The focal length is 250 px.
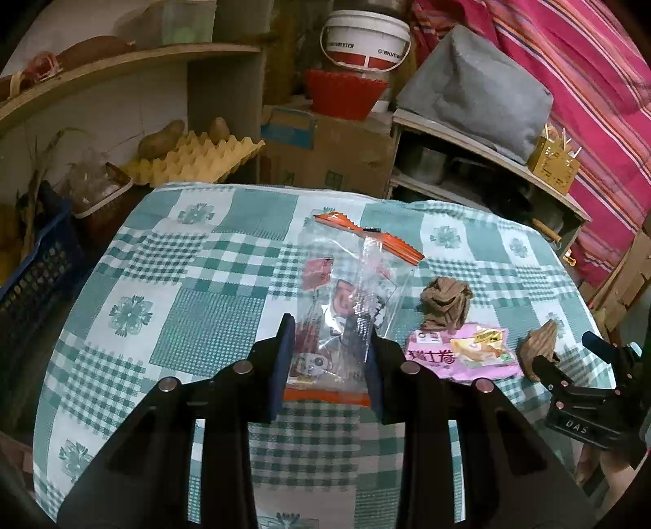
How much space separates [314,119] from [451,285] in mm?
525

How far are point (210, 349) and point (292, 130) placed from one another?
1.872 feet

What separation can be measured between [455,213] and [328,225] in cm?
27.5

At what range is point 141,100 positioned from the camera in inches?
15.99

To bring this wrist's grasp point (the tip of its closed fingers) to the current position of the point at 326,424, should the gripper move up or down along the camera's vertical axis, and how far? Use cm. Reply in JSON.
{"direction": "down", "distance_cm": 7.2}

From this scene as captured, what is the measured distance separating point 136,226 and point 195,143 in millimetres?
415

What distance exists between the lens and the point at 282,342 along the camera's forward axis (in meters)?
0.090

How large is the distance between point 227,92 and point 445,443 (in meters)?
0.734

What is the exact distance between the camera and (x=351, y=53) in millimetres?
594

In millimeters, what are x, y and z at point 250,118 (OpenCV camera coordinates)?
(-194, -362, 556)

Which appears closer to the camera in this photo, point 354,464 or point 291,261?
point 354,464

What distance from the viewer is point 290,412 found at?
0.141 meters

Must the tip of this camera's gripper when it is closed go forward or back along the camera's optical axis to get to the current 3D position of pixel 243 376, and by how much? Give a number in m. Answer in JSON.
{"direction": "back", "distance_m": 0.062}

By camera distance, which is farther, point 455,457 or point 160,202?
point 160,202

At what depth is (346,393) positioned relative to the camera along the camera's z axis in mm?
105

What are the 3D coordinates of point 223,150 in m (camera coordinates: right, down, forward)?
(-0.242, -0.258, 0.525)

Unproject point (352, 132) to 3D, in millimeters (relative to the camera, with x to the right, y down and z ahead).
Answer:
(63, -297, 538)

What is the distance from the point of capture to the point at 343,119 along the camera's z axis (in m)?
0.588

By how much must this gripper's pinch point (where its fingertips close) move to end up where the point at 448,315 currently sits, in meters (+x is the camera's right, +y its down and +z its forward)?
(0.101, 0.011, 0.055)

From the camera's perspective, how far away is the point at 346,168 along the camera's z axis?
0.590 meters

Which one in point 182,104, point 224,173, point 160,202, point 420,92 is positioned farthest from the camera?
point 420,92

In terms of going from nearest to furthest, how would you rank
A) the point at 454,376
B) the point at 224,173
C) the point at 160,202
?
the point at 454,376, the point at 160,202, the point at 224,173

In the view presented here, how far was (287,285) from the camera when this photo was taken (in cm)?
21.6

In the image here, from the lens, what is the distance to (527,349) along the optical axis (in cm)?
16.7

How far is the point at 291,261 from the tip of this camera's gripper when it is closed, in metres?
0.117

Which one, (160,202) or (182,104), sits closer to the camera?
(160,202)

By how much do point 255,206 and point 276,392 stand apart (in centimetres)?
25.0
